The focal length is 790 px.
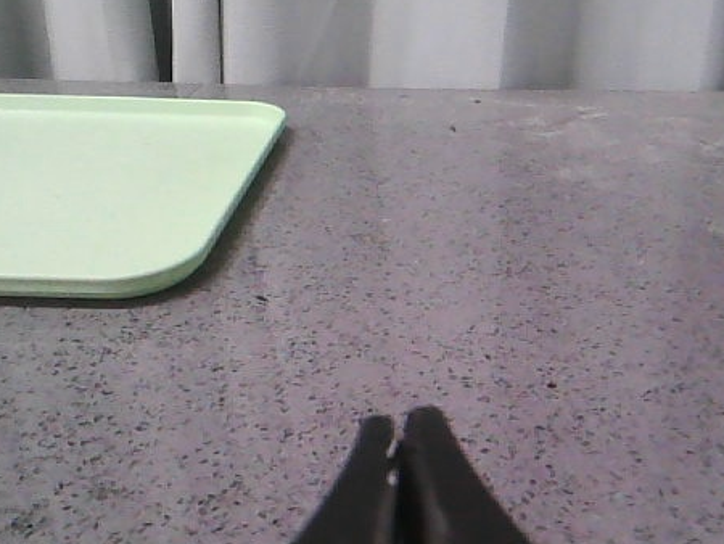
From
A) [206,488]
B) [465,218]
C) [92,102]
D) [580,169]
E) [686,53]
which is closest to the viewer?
[206,488]

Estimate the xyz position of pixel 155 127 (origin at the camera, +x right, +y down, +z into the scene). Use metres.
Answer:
(-0.137, -0.096, 0.532)

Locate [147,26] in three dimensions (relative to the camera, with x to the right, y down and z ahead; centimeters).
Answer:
(-17.6, -20.2, 66.0)

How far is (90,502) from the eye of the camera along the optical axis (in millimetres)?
228

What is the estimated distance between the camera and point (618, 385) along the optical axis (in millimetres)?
273

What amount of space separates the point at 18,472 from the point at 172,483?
46mm

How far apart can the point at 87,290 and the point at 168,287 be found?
0.032m

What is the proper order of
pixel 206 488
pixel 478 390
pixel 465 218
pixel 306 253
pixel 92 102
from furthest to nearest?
pixel 92 102 → pixel 465 218 → pixel 306 253 → pixel 478 390 → pixel 206 488

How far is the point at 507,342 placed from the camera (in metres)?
0.298

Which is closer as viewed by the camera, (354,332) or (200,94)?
(354,332)

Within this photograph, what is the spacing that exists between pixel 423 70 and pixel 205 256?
0.375 metres

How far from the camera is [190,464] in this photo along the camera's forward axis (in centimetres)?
24.1

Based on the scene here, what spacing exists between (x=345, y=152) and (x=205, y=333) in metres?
0.223

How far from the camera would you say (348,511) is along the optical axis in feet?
0.281

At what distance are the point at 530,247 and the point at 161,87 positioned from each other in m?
0.390

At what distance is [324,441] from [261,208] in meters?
0.193

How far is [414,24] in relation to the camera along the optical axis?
2.111ft

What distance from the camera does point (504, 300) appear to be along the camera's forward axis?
327mm

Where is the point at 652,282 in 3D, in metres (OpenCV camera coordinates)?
(0.126, 0.005, 0.339)

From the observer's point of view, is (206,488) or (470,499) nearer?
(470,499)

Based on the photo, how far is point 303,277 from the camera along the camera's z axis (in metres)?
0.346

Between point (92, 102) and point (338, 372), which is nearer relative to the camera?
point (338, 372)

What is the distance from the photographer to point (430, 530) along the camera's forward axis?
8.2 cm
